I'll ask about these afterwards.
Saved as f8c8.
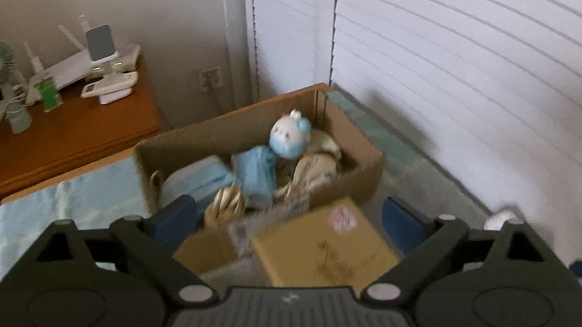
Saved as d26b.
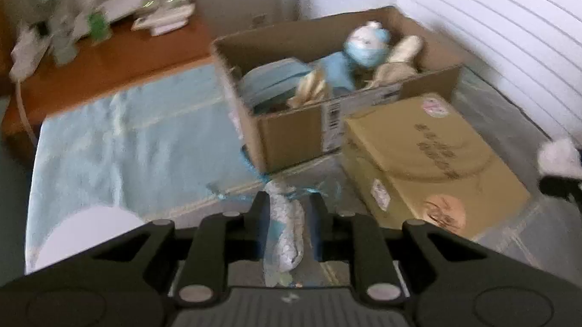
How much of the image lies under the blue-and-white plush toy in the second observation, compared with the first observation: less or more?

more

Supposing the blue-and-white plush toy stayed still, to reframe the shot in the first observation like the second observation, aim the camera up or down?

down

